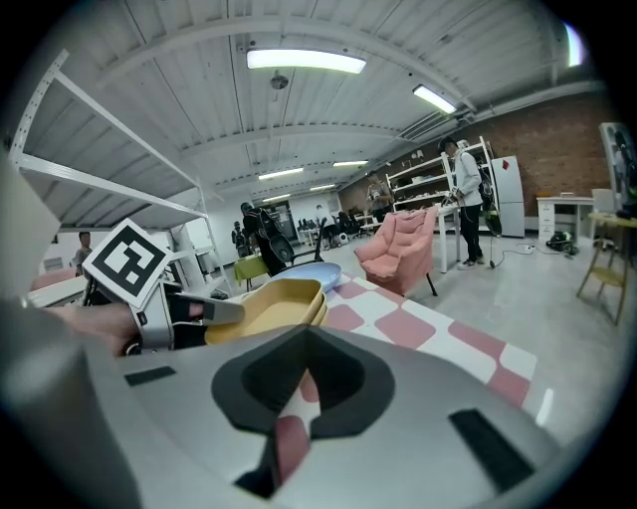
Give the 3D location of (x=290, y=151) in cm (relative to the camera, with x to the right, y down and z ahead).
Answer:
(-50.2, -253.2, 328.2)

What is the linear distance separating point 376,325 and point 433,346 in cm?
9.2

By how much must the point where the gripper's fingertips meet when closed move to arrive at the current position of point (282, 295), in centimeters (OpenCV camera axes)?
(-4.4, 2.3, 15.6)

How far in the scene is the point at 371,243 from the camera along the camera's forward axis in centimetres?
155.8

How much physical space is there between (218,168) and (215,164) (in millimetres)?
204

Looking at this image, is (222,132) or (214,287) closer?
(214,287)

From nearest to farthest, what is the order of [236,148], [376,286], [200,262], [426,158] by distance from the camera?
[376,286], [236,148], [426,158], [200,262]

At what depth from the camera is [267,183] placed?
4.743m

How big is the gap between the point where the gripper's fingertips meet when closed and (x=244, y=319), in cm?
13.6

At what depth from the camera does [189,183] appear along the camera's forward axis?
1.403 meters

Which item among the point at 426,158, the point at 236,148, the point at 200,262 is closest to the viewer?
the point at 236,148

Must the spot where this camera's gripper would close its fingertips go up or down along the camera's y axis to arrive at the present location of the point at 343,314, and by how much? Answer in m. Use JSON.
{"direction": "down", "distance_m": 0.066}

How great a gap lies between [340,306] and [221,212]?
5463 millimetres

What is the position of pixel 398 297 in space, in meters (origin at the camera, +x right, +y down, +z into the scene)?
(0.178, 0.089, 0.272)

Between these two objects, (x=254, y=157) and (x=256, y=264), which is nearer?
(x=256, y=264)

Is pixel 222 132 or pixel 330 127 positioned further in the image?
pixel 330 127

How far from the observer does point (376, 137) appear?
3243 millimetres

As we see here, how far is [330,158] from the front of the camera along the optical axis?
4.242 metres

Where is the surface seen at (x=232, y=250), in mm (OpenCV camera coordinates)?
(-2658, -128, 4791)

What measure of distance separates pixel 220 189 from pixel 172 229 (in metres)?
2.778

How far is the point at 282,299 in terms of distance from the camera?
0.262m

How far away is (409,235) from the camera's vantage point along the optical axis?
137.3 cm

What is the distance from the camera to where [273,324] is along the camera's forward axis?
0.207 metres

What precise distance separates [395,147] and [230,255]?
648.6cm

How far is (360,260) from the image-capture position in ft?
4.780

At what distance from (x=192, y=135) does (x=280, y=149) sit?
6.344ft

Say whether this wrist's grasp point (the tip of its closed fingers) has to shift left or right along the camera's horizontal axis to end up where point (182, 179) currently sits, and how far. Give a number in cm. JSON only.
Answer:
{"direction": "left", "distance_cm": 139.9}
